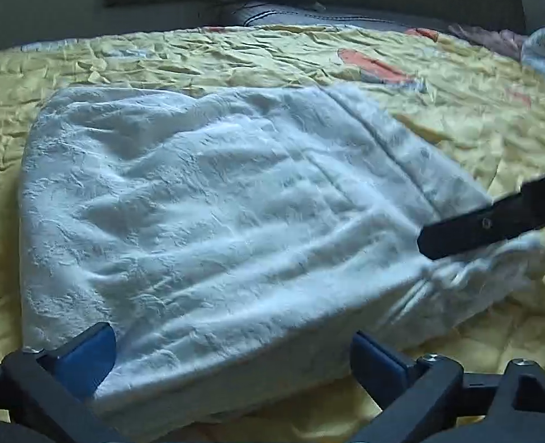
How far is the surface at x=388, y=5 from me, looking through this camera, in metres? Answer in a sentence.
The distance between the lens and the surface at x=388, y=5 is 1.545 m.
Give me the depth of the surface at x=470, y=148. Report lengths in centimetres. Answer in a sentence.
Along the camera's viewing axis, the surface at x=470, y=148 is 36.9 cm out.
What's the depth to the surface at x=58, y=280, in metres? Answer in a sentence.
The camera sees the surface at x=58, y=280 at a depth of 0.158 m.
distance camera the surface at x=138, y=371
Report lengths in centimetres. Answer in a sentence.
Seen from the camera, the surface at x=138, y=371 lies at a depth of 12.4 cm.
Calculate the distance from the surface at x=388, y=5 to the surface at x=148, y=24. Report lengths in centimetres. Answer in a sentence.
The surface at x=388, y=5 and the surface at x=148, y=24 are 97.4 cm apart.
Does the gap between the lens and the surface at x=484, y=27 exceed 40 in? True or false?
true
